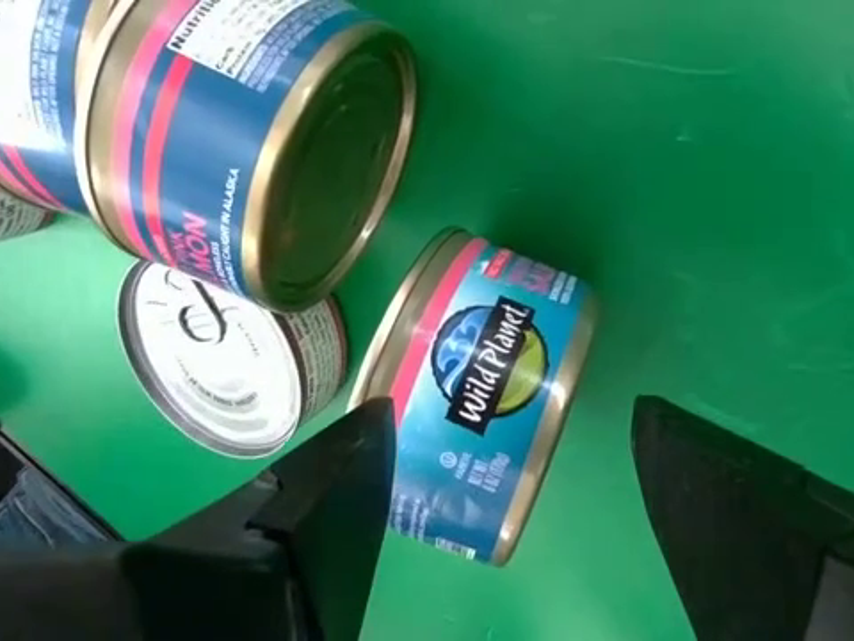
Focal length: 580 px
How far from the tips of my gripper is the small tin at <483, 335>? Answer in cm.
2 cm
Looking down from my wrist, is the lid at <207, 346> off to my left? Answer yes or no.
Yes
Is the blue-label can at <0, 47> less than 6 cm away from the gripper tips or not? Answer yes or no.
No
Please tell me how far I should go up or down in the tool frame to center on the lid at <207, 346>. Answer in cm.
3 cm down
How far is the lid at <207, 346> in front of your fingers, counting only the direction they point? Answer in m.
0.10 m
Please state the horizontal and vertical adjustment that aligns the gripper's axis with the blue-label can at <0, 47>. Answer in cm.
11 cm left, 7 cm up
